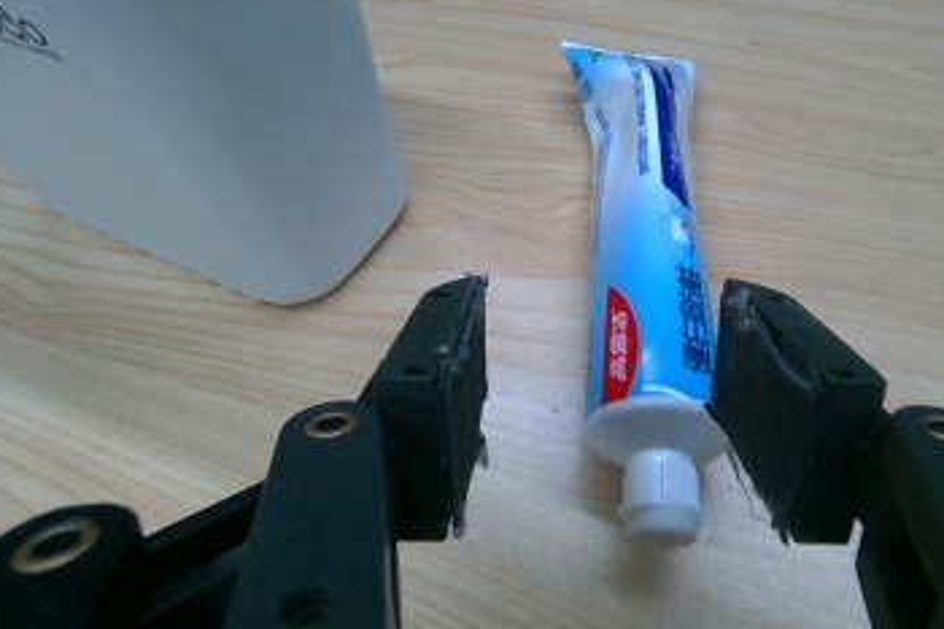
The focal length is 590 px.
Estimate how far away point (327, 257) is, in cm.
18.6
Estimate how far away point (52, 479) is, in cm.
16.2
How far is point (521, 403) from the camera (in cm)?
17.3
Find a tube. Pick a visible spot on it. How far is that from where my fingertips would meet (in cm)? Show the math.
Where the fingertips would meet: pixel (600, 339), depth ≈ 11.2 cm
Tube: pixel (645, 252), depth ≈ 15.6 cm
Ahead = object depth − fingertip depth = 15.6 − 11.2 = 4.4 cm
Right of the fingertips ≈ 1.5 cm
Down from the fingertips ≈ -2.0 cm
Total distance = √(ahead² + right² + down²) = √(4.4² + 1.5² + (-2.0)²) = 5.1 cm
